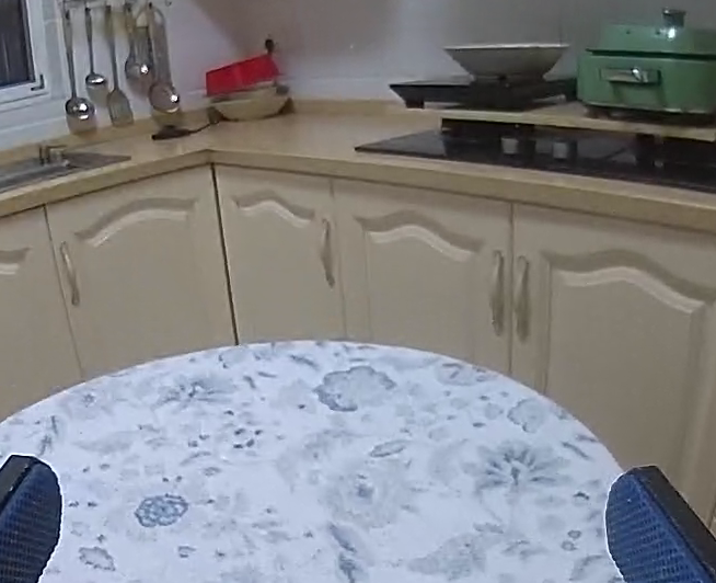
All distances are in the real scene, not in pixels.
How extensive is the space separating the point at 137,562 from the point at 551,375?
0.820 metres

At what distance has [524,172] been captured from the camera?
41.24 inches

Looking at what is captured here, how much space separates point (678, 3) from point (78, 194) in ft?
4.420

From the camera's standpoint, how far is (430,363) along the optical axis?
67.8 centimetres

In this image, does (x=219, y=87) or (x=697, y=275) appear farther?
(x=219, y=87)

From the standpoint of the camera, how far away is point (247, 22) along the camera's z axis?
2.175m

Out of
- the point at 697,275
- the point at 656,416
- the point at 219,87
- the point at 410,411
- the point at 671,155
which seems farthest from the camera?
the point at 219,87

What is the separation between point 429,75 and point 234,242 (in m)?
0.687

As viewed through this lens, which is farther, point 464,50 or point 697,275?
point 464,50

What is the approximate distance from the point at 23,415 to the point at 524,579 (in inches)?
19.17

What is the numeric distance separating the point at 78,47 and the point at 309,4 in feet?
2.354

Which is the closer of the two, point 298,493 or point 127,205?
point 298,493

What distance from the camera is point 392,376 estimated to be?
658 mm

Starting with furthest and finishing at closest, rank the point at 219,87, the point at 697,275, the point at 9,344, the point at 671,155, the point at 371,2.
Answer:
the point at 219,87 > the point at 371,2 > the point at 9,344 > the point at 671,155 > the point at 697,275

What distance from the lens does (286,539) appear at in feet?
1.487

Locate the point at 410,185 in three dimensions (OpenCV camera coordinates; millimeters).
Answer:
(92, -185, 1187)

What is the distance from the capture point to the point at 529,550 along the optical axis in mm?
421

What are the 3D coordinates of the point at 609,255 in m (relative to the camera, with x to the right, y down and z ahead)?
(0.369, -0.051, 0.952)

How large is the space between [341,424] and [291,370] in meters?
0.117

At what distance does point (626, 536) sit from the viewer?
4.31 inches

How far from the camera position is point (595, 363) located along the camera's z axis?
102.7 cm

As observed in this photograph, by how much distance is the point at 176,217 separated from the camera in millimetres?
1563

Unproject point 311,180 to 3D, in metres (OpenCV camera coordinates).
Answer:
(-0.093, -0.224, 1.363)
